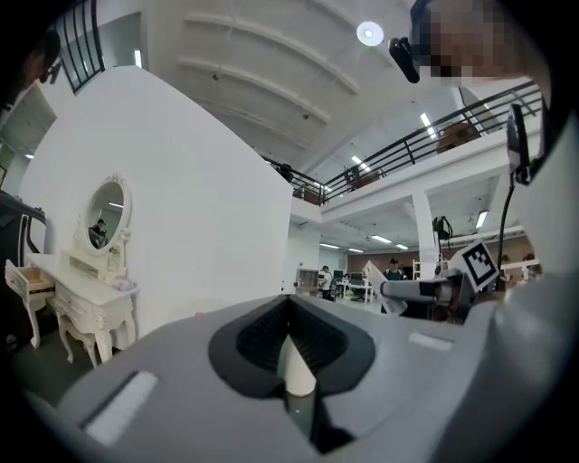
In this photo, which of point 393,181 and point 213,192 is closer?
point 213,192

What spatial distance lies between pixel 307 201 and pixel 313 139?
9.736 feet

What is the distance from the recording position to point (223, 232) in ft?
3.588

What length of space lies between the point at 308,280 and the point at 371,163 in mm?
4236

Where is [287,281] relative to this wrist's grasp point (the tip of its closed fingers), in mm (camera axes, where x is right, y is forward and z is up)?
(-41, 3971, -1494)

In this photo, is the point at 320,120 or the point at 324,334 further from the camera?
the point at 320,120

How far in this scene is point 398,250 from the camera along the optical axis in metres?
5.368

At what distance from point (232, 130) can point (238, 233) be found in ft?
17.871

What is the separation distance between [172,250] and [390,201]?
3.077m

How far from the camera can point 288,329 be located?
10.0 centimetres

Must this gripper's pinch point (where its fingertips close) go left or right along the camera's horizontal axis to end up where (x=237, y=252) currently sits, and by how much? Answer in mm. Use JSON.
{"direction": "left", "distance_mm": 445}

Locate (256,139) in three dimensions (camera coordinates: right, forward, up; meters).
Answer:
(-1.296, 4.895, 3.765)

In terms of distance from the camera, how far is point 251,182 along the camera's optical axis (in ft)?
4.207

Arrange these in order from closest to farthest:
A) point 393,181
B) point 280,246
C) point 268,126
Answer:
point 280,246 < point 393,181 < point 268,126

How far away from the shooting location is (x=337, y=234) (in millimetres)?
4974

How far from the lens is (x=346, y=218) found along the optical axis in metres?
3.160

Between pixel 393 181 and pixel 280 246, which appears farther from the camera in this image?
pixel 393 181

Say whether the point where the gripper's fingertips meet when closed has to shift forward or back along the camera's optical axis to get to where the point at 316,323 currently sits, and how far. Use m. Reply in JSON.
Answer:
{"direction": "back", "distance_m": 0.036}

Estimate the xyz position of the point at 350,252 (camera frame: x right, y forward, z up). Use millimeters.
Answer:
(3130, 6490, -1059)

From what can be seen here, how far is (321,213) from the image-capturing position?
3658mm

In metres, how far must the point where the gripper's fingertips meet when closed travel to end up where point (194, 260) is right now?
1.139

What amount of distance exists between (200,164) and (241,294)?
123.4cm

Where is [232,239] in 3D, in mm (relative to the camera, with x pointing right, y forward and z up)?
(-475, 1127, -64)

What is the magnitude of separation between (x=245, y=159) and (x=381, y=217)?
3.735 m

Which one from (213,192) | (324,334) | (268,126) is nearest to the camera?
(324,334)

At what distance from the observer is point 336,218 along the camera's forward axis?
3282 mm

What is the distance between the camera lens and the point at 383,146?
416.7cm
